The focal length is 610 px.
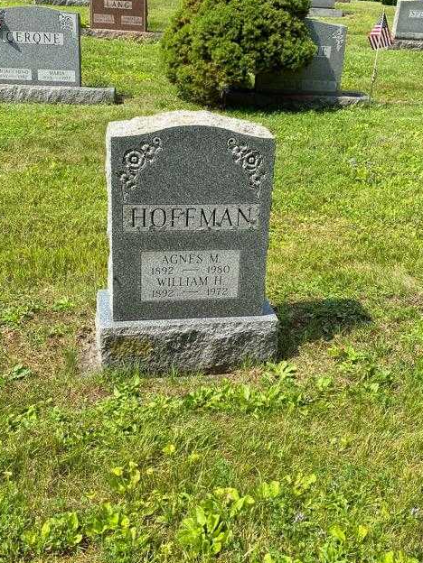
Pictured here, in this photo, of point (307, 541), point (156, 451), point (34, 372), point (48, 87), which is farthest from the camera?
point (48, 87)

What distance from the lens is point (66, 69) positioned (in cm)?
1009

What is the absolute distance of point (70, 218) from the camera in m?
5.91

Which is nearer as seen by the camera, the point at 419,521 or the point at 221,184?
the point at 419,521

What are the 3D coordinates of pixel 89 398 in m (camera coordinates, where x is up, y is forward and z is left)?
(-0.67, 3.53, 0.70)

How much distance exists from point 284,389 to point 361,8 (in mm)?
26577

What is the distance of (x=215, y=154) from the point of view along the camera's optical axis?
3487 mm

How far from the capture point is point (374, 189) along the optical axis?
6.91 meters

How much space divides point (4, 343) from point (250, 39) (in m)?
6.81

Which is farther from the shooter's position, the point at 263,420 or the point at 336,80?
the point at 336,80

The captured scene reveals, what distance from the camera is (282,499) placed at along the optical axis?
9.15ft

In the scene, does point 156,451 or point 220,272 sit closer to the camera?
point 156,451

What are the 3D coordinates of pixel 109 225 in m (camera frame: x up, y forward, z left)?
(0.33, 3.60, 0.60)

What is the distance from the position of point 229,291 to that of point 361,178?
4.02 metres

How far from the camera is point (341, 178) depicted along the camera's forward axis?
724 cm

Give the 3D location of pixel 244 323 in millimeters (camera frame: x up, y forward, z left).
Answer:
(-261, 3813, -205)

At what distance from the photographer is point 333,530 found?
2.61 metres

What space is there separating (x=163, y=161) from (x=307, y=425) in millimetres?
1663

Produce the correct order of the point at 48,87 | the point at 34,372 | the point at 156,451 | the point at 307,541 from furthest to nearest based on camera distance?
the point at 48,87
the point at 34,372
the point at 156,451
the point at 307,541

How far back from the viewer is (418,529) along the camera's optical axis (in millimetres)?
2655

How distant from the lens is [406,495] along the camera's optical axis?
282 cm

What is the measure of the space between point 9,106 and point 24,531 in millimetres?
8365

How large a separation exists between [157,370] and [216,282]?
65 centimetres
